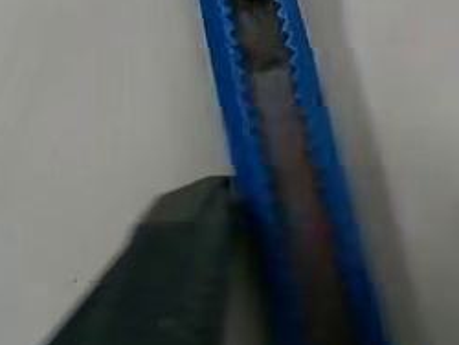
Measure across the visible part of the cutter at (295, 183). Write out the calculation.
True span ≈ 1.5 cm
Opposite edges: (239, 199), (343, 171)
Apparent span = sqrt((343 - 239)^2 + (199 - 171)^2) = 108 px
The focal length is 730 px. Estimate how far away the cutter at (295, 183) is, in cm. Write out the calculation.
Distance = focal length * true span / apparent span = 730 * 1.5 / 108 = 10.1 cm
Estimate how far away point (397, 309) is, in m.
0.097
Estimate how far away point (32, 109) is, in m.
0.117
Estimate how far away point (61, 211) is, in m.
0.108
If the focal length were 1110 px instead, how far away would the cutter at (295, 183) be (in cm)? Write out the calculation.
Distance = focal length * true span / apparent span = 1110 * 1.5 / 108 = 15.4 cm
